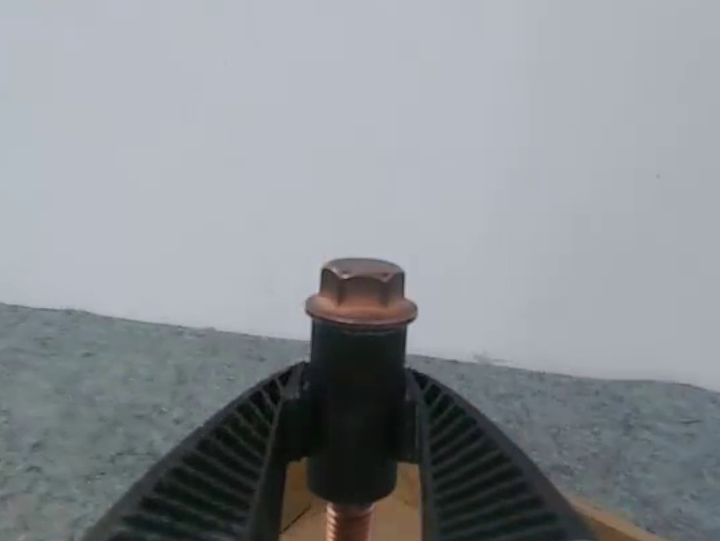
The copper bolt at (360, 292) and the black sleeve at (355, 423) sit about 25 millimeters from each other.
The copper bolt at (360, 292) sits 114 millimeters from the camera.
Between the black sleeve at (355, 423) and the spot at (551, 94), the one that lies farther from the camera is the spot at (551, 94).
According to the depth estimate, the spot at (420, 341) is 446 millimeters from the camera.
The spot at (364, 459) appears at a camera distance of 119 millimeters.
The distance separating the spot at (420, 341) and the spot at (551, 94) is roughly 193 millimeters.
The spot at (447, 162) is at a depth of 393 millimeters.
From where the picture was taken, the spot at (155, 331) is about 488 millimeters away.
